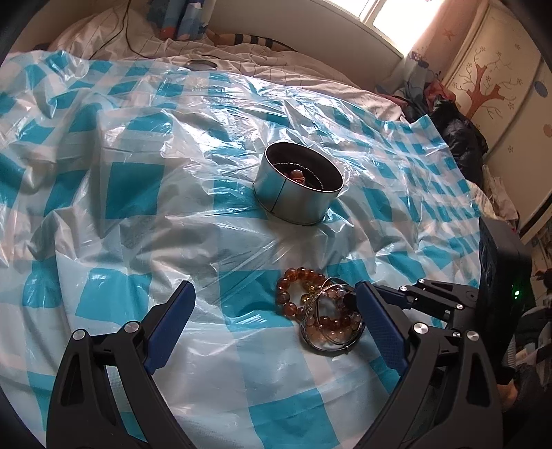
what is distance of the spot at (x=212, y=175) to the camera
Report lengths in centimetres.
21.4 centimetres
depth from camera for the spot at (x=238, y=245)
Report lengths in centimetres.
17.9 centimetres
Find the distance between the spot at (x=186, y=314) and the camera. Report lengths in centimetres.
9.8 centimetres
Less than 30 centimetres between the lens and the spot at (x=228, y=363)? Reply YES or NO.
YES
